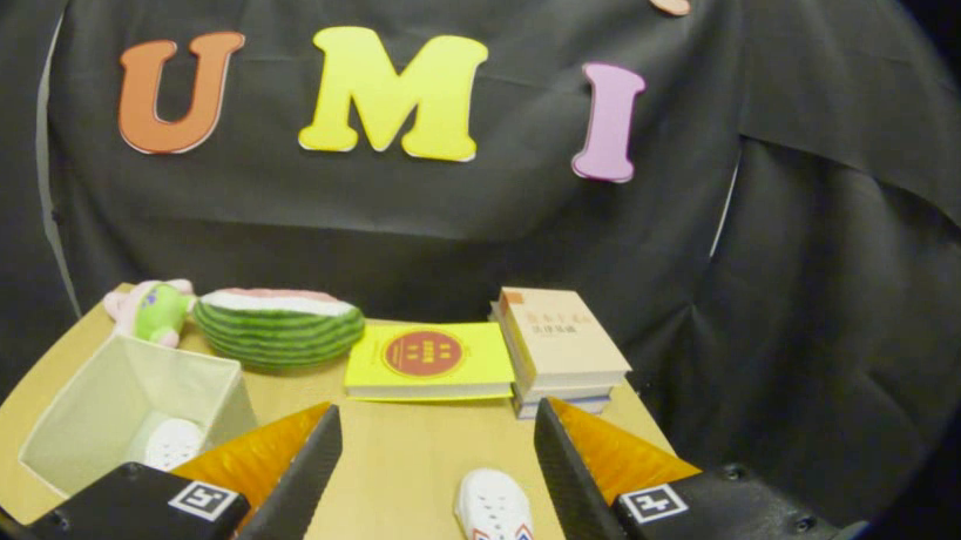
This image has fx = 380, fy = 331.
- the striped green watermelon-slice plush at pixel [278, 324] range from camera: 53 cm.
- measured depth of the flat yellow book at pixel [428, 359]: 60 cm.
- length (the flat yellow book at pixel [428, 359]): 27 cm.
